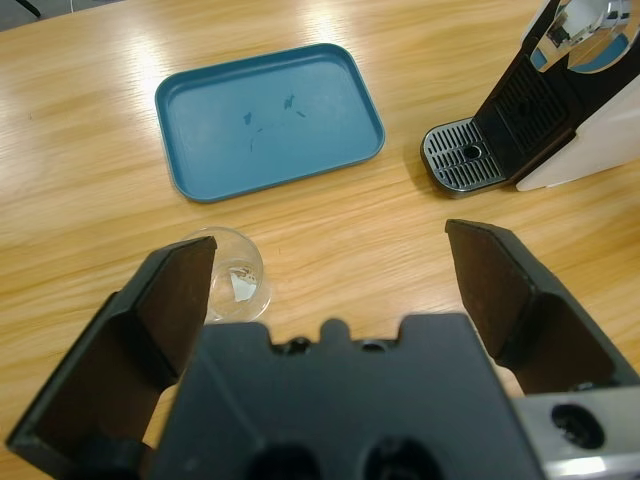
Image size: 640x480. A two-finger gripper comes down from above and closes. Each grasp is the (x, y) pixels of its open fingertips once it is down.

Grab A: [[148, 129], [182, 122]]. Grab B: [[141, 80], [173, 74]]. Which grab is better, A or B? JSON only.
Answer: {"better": "A", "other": "misses"}

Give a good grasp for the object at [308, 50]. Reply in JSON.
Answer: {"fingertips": [[288, 169], [295, 190]]}

